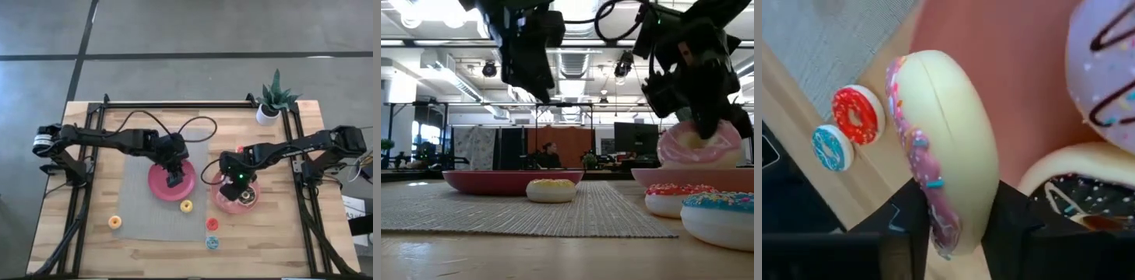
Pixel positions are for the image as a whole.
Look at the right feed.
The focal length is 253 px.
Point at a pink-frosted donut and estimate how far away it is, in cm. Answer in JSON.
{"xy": [945, 163], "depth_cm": 7.4}
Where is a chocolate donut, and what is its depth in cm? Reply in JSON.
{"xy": [1097, 202], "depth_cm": 10.2}
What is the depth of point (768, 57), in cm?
26.2
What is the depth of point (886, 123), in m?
0.206
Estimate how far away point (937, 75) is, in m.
0.079
